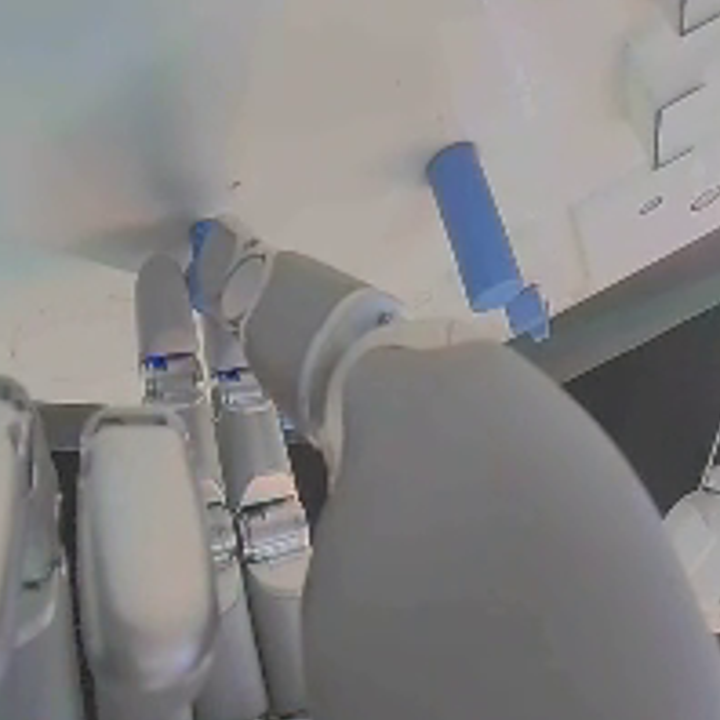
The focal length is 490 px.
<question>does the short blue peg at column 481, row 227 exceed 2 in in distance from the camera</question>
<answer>yes</answer>
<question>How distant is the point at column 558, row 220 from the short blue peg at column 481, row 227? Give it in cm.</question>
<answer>The distance is about 11.2 cm.</answer>
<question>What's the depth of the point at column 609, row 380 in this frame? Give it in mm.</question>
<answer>Depth: 711 mm.</answer>
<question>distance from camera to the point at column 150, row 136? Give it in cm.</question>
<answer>Looks like 11.4 cm.</answer>
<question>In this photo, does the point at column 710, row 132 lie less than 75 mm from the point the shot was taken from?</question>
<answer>no</answer>
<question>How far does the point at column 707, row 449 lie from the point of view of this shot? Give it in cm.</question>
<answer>About 63.3 cm.</answer>
